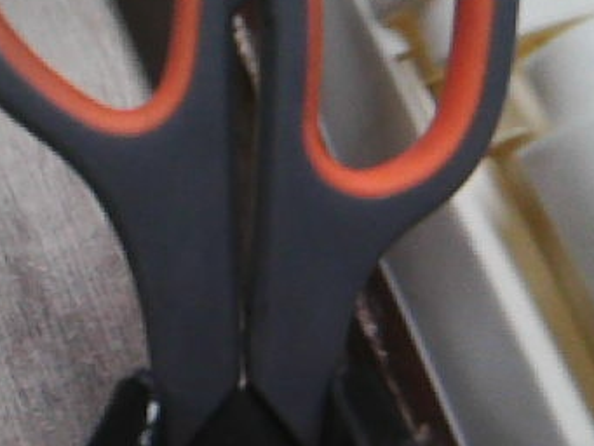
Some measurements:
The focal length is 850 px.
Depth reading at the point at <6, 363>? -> Looks like 0.213 m.
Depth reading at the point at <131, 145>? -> Looks like 0.102 m.
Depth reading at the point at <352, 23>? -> Looks like 0.163 m.
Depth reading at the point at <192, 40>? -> Looks like 0.101 m.
